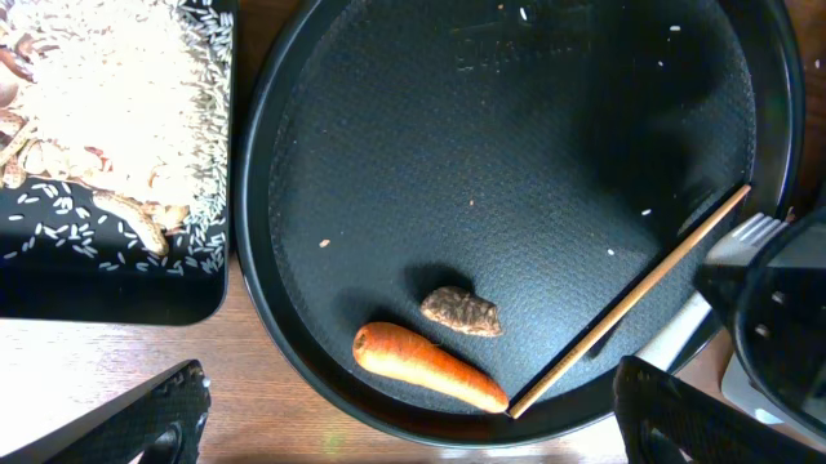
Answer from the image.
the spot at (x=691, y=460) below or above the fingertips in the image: Below.
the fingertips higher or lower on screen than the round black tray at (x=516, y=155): Lower.
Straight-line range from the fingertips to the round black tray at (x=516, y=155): 19.8 centimeters.
